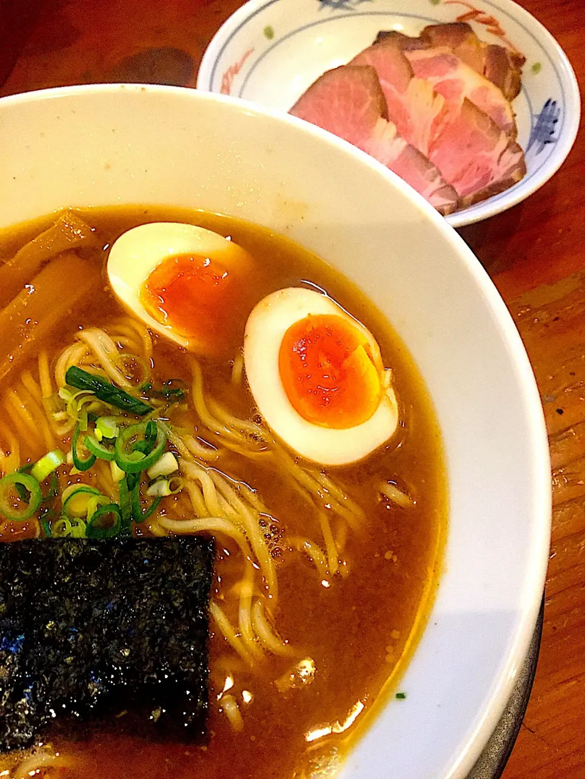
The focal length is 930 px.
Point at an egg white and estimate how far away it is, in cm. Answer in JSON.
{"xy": [275, 392], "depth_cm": 26.2}
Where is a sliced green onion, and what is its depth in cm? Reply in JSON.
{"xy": [105, 391], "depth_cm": 25.1}
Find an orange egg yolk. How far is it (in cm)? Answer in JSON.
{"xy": [329, 372], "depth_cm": 25.9}
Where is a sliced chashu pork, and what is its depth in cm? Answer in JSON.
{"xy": [445, 126], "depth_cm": 34.0}
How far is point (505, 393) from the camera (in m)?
0.224
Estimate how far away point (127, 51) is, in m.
0.348
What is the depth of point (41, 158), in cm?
26.2
